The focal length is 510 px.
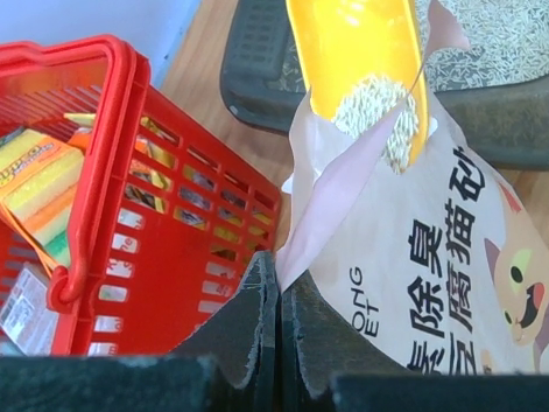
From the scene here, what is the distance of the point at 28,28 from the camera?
1.740 ft

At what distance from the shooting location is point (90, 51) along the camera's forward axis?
30.2 cm

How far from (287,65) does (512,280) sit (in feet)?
0.93

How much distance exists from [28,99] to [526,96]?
36.3 cm

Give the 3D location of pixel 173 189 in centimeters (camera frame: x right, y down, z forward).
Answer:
(-6.9, -1.1, 34.6)

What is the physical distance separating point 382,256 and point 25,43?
0.970 feet

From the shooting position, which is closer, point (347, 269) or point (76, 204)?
point (347, 269)

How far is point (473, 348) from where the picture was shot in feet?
0.69

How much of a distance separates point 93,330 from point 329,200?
19.9 centimetres

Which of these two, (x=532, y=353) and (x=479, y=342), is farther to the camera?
(x=532, y=353)

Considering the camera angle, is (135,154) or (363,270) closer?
(363,270)

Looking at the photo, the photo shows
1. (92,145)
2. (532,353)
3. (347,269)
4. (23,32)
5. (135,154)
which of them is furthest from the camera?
(23,32)

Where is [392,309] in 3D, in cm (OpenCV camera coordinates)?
(4.2, 3.7, 17.7)

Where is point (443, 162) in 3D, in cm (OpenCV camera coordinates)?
(7.4, -1.9, 21.7)

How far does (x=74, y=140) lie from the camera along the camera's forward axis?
431 mm

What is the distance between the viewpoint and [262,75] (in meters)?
0.45

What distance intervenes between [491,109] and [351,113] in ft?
0.42

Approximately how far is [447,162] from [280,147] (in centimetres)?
30.5

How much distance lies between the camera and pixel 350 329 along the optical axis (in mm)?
94

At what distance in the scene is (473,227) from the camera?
22.7 centimetres

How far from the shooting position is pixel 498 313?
9.12 inches

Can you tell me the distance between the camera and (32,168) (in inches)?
16.13

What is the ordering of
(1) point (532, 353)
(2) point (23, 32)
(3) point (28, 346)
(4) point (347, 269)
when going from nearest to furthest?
(4) point (347, 269), (1) point (532, 353), (3) point (28, 346), (2) point (23, 32)
